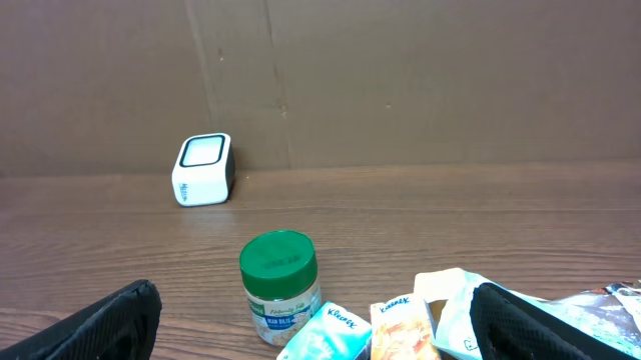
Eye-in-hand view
Aiming the tool tip at the orange packet at pixel (402, 324) without moving forward requires 6.8 cm to the right and 14.6 cm down.
The distance from the fingertips to the teal packet at pixel (335, 335) is 19.1 cm.
The green lid at pixel (278, 268) sits 25.9 cm from the camera.
The sideways correction needed to align the end effector with the green lid at pixel (278, 268) is 3.2 cm to the left.
